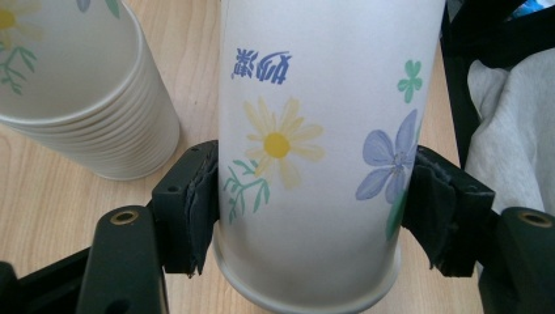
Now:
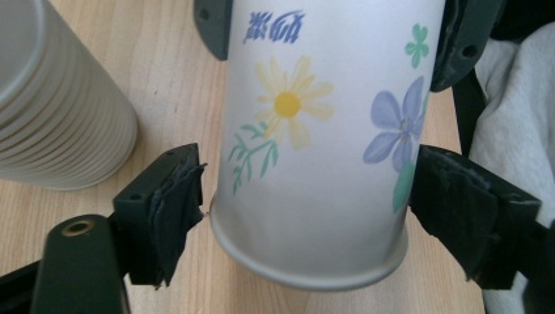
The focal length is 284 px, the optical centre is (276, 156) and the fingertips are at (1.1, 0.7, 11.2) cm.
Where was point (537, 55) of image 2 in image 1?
[525, 80]
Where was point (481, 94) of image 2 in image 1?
[475, 114]
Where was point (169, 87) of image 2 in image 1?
[207, 98]
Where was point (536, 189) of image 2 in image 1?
[522, 197]
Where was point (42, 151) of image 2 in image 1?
[110, 144]
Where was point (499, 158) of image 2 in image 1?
[490, 170]
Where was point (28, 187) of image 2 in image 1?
[89, 176]
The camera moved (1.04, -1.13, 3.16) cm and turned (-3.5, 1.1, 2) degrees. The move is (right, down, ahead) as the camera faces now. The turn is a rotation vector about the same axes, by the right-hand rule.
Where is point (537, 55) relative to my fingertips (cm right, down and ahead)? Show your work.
Same point in image 1: (525, 80)
Lens distortion: small
Corrected for the turn = (525, 80) rotated by (3.5, -1.1, -2) degrees = (517, 54)
Disparity in x = 517 − 537 = -20 px
Pixels from centre = 517 − 276 = 241 px
Depth = (focal length × move right − pixels from centre × move ahead) ÷ disparity = (284 × 1.04 − 241 × 3.16) ÷ (-20) = (295.36 − 761.56) ÷ (-20) = -466.2 ÷ (-20) = 23.3 cm
Right of the camera ≈ 21.6 cm
Down from the camera ≈ -8.4 cm
Offset = (right, down, depth) − fingertips = (21.6, -8.4, 23.3) − (1.1, 0.7, 11.2) = (20.5, -9.1, 12.1) cm
Between the fingers? no
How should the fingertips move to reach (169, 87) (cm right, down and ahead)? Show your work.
Same point in image 1: (207, 98)
Lens distortion: small
Corrected for the turn = (207, 98) rotated by (3.5, -1.1, -2) degrees = (198, 82)
Disparity in x = 198 − 169 = 29 px
Pixels from centre = 198 − 276 = -78 px
Depth = (focal length × move right − pixels from centre × move ahead) ÷ disparity = (284 × 1.04 − (-78) × 3.16) ÷ 29 = (295.36 − (-246.48)) ÷ 29 = 541.84 ÷ 29 = 18.7 cm
Right of the camera = (x − centre x) × depth ÷ focal length = (169 − 276) × 18.7 ÷ 284 = -7.0 cm
Down from the camera = (y − centre y) × depth ÷ focal length = (87 − 156) × 18.7 ÷ 284 = -4.5 cm
Offset = (right, down, depth) − fingertips = (-7.0, -4.5, 18.7) − (1.1, 0.7, 11.2) = (-8.1, -5.2, 7.5) cm
Between the fingers? no
